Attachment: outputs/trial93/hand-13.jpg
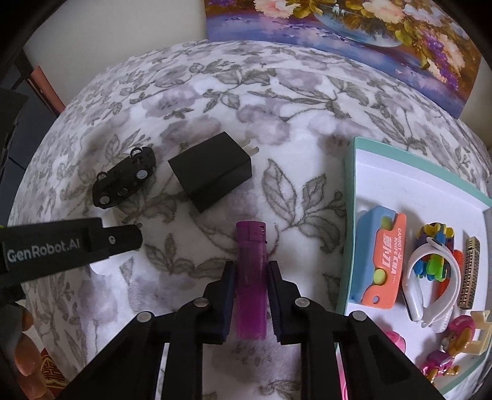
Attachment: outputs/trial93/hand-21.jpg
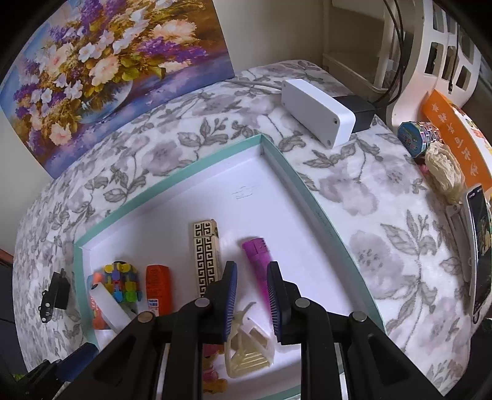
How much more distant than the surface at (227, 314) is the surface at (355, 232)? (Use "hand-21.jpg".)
The gap is 0.086 meters.
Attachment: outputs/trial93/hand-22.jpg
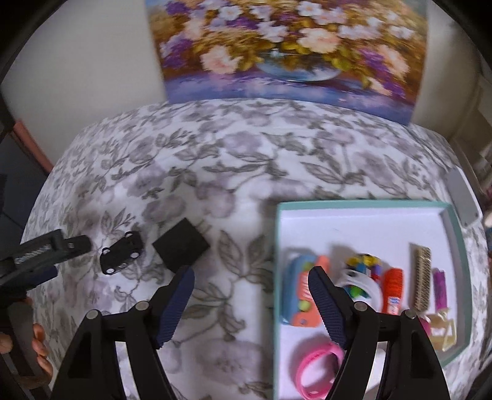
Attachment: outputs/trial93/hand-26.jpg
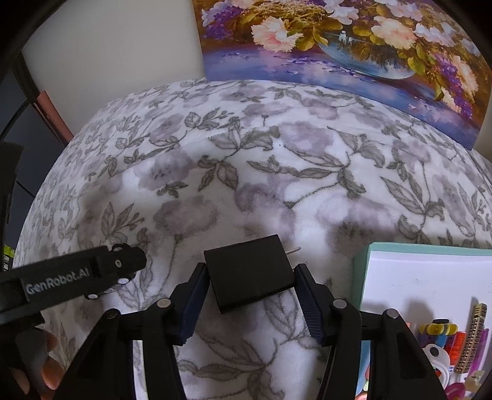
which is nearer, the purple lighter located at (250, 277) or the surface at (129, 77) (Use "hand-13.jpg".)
That would be the purple lighter located at (250, 277).
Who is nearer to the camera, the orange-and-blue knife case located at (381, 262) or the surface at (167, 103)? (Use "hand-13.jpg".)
The orange-and-blue knife case located at (381, 262) is nearer the lens.
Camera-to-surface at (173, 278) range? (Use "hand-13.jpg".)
That's 0.127 meters.
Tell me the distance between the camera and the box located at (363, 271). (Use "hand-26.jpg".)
Around 0.100 meters.
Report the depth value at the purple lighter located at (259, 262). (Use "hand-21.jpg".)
The depth is 0.154 meters.
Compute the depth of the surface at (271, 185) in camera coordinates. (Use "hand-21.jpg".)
Somewhere near 0.192 meters.
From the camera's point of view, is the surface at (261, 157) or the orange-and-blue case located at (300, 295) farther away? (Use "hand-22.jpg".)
The surface at (261, 157), by depth.
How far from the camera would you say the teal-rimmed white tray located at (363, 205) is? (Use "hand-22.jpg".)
The depth is 0.187 meters.
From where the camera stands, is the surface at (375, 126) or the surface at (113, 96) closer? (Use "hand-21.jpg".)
The surface at (375, 126) is closer.
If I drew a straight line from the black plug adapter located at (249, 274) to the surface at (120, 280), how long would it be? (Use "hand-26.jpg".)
That's roughly 0.104 meters.
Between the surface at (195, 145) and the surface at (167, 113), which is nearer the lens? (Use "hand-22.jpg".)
It looks like the surface at (195, 145) is nearer.
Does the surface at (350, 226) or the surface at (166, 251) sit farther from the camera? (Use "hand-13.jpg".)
The surface at (166, 251) is the farther one.
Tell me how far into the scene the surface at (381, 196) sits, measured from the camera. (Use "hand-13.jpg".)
0.131 meters or so.
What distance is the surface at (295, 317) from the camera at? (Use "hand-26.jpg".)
The camera is 0.118 meters from the surface at (295, 317).
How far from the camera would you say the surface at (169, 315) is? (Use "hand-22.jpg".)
0.073 meters, roughly.
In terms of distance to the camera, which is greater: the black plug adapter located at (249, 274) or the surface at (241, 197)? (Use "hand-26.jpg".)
The surface at (241, 197) is deeper.
